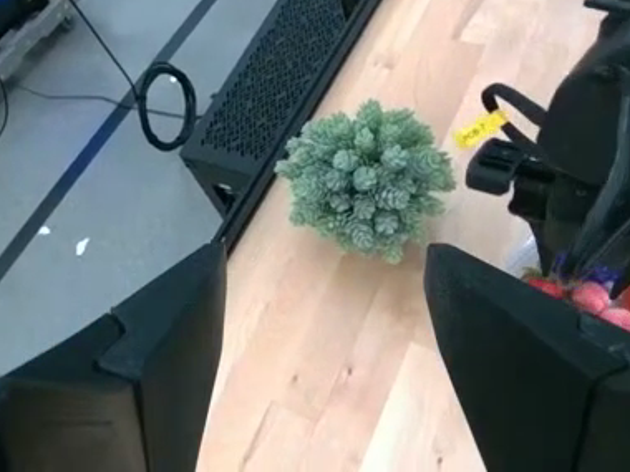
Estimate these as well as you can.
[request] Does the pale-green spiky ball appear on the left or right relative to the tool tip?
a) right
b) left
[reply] a
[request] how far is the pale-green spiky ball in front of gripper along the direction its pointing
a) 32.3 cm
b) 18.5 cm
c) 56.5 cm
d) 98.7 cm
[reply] a
